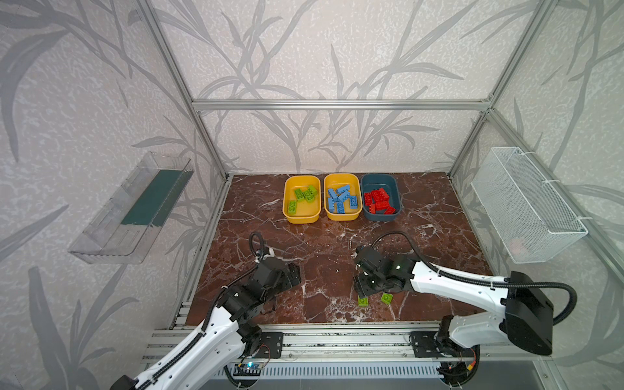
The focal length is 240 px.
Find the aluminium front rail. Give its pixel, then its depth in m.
(375, 346), 0.761 m
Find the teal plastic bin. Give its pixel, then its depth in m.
(392, 188), 1.137 m
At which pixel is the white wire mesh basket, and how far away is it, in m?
(527, 217), 0.658 m
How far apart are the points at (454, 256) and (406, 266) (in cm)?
49.3
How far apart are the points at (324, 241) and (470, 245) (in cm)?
59.9
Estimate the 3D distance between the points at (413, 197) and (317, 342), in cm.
74.4
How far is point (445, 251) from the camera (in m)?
0.962
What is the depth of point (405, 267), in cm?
57.2
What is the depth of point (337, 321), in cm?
80.0
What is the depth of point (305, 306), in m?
0.828
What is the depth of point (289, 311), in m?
0.819
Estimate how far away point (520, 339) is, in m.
0.437
